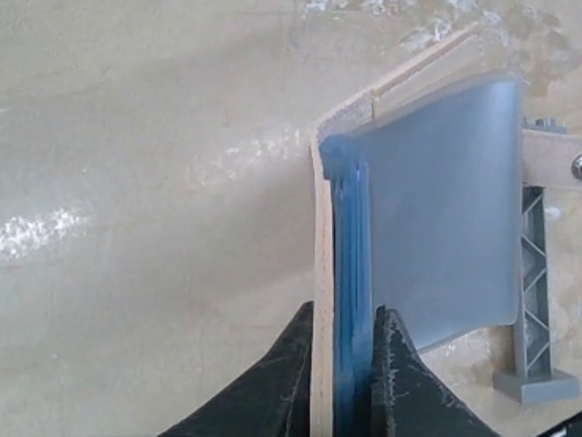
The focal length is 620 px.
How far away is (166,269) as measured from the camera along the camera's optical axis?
0.29m

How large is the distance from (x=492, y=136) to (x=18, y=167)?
210mm

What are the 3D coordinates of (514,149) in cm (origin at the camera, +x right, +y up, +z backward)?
(6.6, 2.0, -17.4)

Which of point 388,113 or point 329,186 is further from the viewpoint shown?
point 388,113

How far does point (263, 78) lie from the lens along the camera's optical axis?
300 mm

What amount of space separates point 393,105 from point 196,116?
14.8 cm

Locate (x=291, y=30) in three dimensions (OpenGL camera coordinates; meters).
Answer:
(0.001, 0.091, -0.302)

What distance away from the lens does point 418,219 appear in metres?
0.17

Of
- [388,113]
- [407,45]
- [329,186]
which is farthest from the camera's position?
[407,45]

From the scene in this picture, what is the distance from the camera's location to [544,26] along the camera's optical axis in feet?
1.05

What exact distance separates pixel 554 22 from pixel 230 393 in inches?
11.97

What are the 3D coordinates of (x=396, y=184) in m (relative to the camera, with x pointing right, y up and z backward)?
(0.029, 0.009, -0.165)

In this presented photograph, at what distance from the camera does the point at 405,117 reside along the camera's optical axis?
0.531 feet

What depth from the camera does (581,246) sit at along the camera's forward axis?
1.050 ft

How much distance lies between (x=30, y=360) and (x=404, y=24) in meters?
0.23

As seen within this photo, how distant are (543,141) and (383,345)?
0.415 ft

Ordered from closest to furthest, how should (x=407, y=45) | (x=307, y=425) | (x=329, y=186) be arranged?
(x=307, y=425) < (x=329, y=186) < (x=407, y=45)

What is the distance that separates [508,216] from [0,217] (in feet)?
0.71

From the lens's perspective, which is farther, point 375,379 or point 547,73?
point 547,73

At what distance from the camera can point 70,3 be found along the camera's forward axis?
29.0 centimetres

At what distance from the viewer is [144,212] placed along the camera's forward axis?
293mm

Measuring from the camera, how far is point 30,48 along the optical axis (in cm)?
28.8

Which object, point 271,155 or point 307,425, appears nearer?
point 307,425
